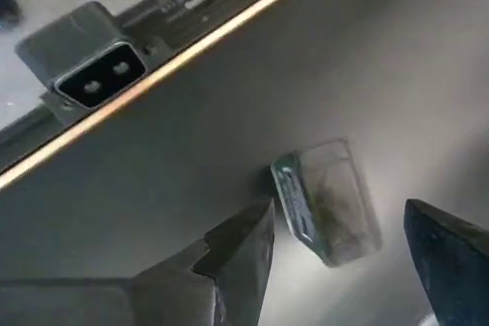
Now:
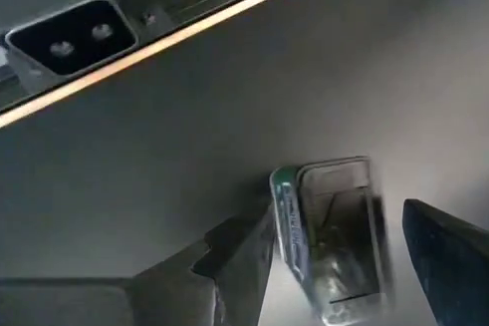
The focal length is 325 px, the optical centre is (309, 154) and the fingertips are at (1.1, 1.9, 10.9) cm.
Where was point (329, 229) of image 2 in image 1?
[324, 195]
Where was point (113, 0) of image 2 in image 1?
[130, 43]
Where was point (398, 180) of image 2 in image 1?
[375, 154]
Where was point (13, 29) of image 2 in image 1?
[60, 77]
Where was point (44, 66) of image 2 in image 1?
[79, 103]
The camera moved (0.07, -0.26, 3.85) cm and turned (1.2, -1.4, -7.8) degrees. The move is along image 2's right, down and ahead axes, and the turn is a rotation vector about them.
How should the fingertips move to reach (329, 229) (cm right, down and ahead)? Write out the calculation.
In image 1: (324, 195)
Lens distortion: small
Corrected for the turn = (324, 195) rotated by (-1.2, 1.4, 7.8) degrees = (326, 204)
Parallax in y = 204 - 229 = -25 px
Pixels from centre = 204 - 154 = 50 px
Depth = (focal length * move down - pixels from centre * move ahead) / parallax = (325 * (-0.26) - 50 * 3.85) / (-25) = (-84.5 - 192.5) / (-25) = -277 / (-25) = 11.1 cm
Right of the camera = (x - centre x) * depth / focal length = (329 - 309) * 11.1 / 325 = 0.7 cm
Down from the camera = (y - centre y) * depth / focal length = (229 - 154) * 11.1 / 325 = 2.6 cm
Offset = (right, down, depth) - fingertips = (0.7, 2.6, 11.1) - (1.1, 1.9, 10.9) = (-0.4, 0.7, 0.2) cm
Is that point where the fingertips would close? yes
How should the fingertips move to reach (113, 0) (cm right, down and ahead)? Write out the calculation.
In image 1: (130, 43)
Lens distortion: small
Corrected for the turn = (130, 43) rotated by (-1.2, 1.4, 7.8) degrees = (157, 30)
Parallax in x = 157 - 113 = 44 px
Pixels from centre = 157 - 309 = -152 px
Depth = (focal length * move right - pixels from centre * move ahead) / parallax = (325 * 0.07 - (-152) * 3.85) / 44 = (22.75 - (-585.2)) / 44 = 607.95 / 44 = 13.8 cm
Right of the camera: about -8.5 cm
Down from the camera: about -6.6 cm
Offset = (right, down, depth) - fingertips = (-8.5, -6.6, 13.8) - (1.1, 1.9, 10.9) = (-9.6, -8.5, 2.9) cm
Is that point where the fingertips would close? no
